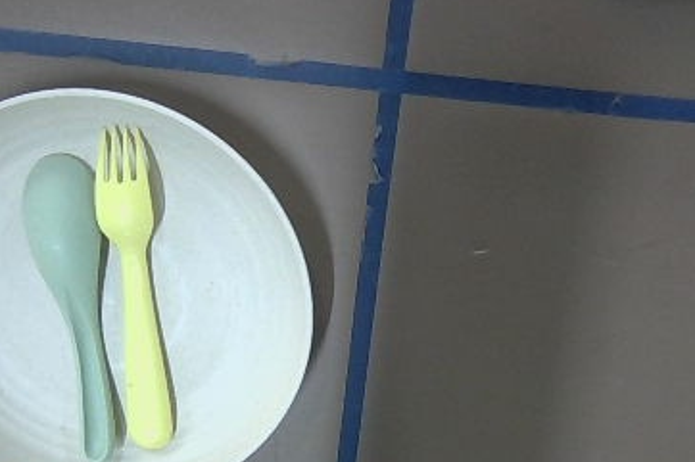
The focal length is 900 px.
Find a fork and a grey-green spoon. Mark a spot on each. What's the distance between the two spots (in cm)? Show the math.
Fork: pixel (125, 192), depth: about 40.2 cm
Grey-green spoon: pixel (60, 227), depth: about 40.6 cm
Difference in the image plane: about 3.4 cm
Depth difference = 40.6 - 40.2 = 0.4 cm
Distance = sqrt(difference in the image plane^2 + depth difference^2) = sqrt(3.4^2 + 0.4^2) = 3.4 cm
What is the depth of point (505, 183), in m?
0.413
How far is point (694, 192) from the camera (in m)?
0.412
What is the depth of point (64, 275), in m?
0.414
